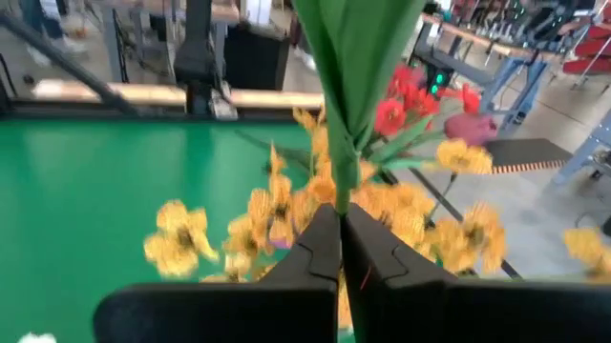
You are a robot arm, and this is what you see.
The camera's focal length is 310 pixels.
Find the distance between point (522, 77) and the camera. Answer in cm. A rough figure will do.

approximately 319 cm

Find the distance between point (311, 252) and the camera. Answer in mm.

approximately 71 mm

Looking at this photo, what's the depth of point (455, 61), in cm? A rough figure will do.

approximately 335 cm

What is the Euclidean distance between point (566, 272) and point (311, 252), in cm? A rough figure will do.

approximately 235 cm

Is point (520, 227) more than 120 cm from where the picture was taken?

yes

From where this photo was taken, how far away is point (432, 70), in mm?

approximately 3345 mm

